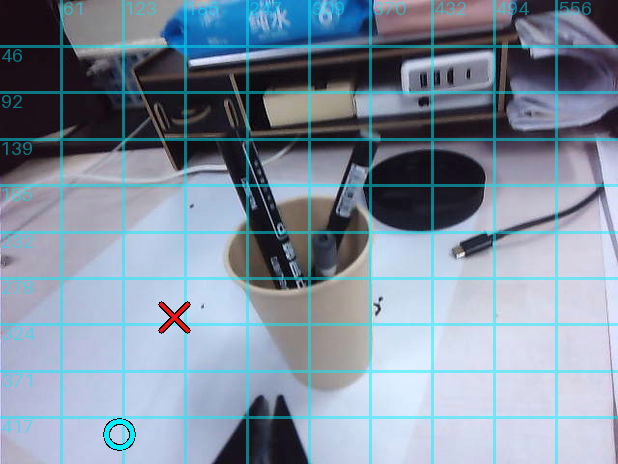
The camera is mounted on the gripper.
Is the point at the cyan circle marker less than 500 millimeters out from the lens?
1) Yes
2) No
1
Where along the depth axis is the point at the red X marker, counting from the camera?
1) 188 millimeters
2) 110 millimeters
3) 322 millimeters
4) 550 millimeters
3
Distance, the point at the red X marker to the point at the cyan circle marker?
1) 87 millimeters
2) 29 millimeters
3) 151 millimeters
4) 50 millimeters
1
